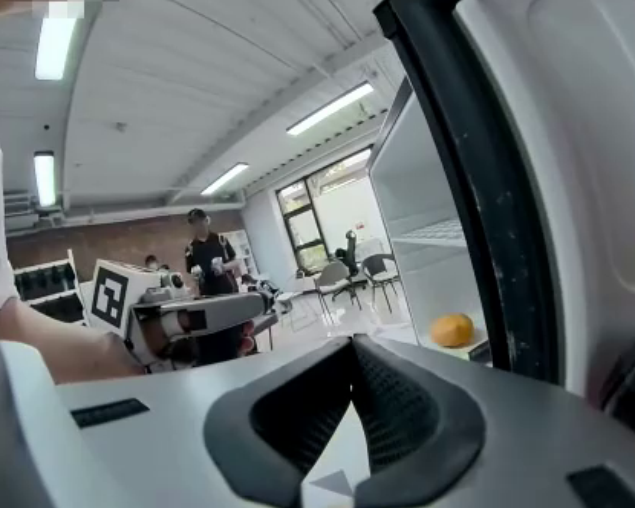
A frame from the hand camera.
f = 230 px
| the point at (271, 276) camera depth | 434 cm |
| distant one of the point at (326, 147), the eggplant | eggplant not found |
| orange position in the image | (452, 329) |
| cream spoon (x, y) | not visible |
